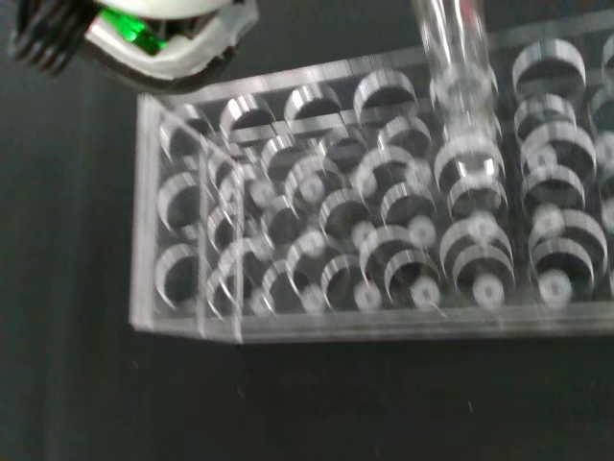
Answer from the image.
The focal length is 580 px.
the point at <291, 53> distance to camera (metres): 0.282
range to the point at <359, 190> (metres): 0.252
straight-line distance the point at <359, 190> to the point at <11, 361> (metres): 0.197
the point at <360, 429> depth from viewpoint (metres): 0.235
